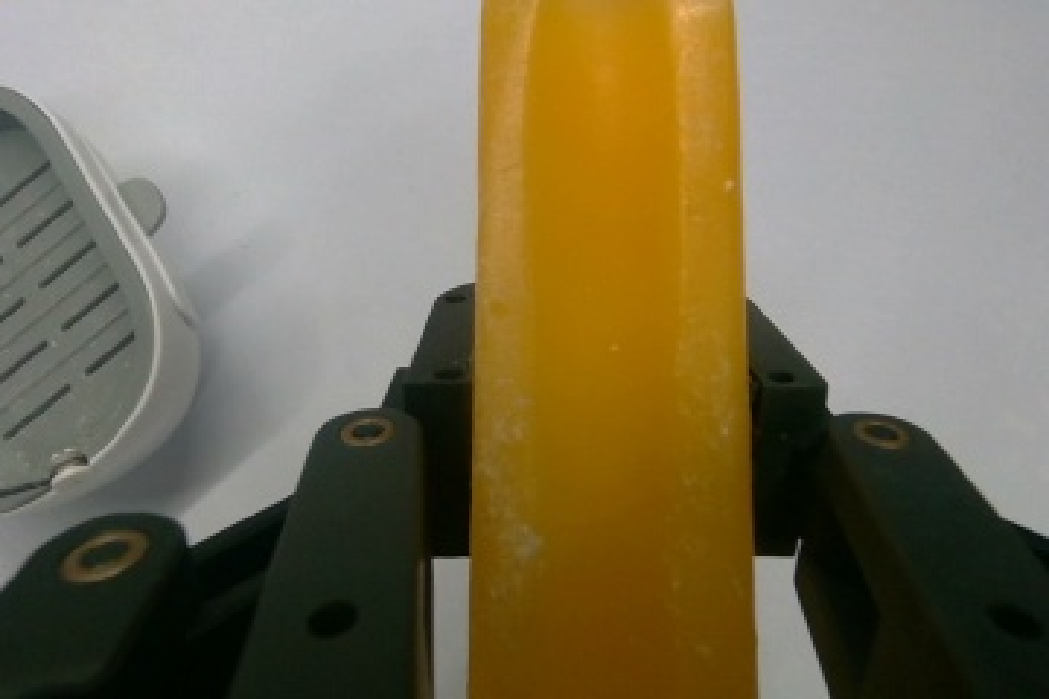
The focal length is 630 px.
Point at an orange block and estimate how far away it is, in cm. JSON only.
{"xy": [607, 336], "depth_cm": 7.4}
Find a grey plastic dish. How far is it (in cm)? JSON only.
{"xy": [42, 336], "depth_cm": 18.7}
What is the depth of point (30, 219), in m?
0.194
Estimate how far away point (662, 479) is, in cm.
7.2
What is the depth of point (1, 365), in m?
0.188
